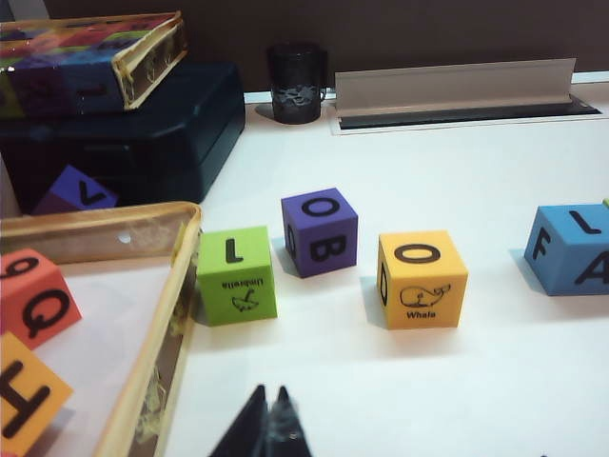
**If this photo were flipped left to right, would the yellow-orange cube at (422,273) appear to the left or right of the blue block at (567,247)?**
right

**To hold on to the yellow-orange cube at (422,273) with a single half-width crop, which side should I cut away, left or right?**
left

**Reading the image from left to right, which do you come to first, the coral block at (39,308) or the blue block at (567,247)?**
the coral block

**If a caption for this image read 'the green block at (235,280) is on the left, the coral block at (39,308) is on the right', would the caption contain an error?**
yes

